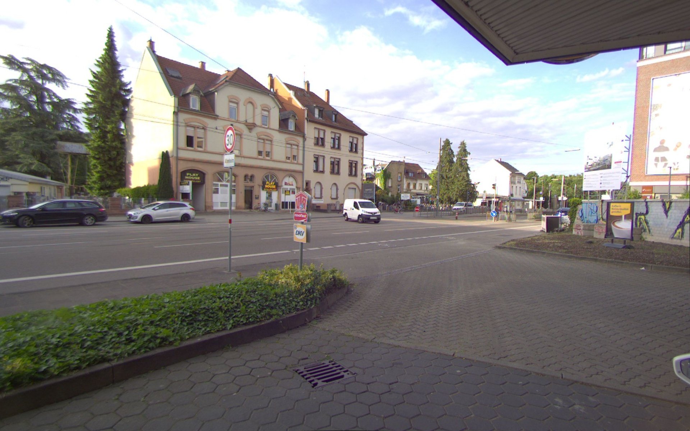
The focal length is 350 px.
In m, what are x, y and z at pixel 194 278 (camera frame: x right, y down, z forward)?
(-3.23, 1.23, 7.46)

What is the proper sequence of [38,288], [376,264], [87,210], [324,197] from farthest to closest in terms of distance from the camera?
[324,197] → [87,210] → [376,264] → [38,288]

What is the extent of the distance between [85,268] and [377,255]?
780 centimetres

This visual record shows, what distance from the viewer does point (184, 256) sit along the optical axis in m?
10.5

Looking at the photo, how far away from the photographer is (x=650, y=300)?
578 centimetres

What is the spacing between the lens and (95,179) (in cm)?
3900

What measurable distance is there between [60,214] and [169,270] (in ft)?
54.5

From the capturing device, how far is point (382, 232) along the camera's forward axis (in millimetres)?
18980

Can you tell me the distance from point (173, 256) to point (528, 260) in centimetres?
1031

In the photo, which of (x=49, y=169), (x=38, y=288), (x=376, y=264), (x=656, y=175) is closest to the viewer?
(x=38, y=288)

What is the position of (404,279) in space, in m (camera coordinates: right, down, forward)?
(1.27, 1.32, 7.91)

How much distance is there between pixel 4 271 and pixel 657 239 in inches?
866

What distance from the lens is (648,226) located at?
1582cm

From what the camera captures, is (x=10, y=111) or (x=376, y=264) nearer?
(x=376, y=264)

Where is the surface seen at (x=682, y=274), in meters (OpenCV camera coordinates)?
(7.29, 1.17, 7.69)

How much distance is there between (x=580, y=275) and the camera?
7915 mm

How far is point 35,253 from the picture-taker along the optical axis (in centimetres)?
1002

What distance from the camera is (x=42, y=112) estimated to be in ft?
205

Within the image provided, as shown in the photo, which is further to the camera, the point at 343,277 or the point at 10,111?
the point at 10,111

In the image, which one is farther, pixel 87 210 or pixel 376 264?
pixel 87 210

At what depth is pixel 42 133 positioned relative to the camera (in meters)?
61.0

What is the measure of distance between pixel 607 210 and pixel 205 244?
14401 millimetres

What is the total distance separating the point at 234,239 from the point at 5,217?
46.6 feet
